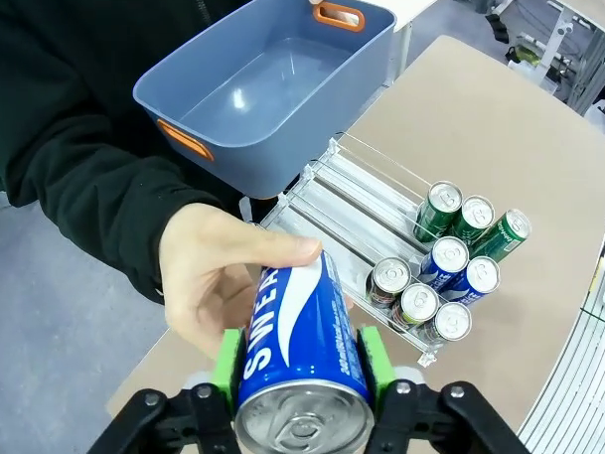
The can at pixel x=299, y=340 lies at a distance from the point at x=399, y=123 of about 67.7 centimetres.
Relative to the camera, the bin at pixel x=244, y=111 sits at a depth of 43.0 centimetres.
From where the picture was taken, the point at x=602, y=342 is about 60.7 centimetres away.
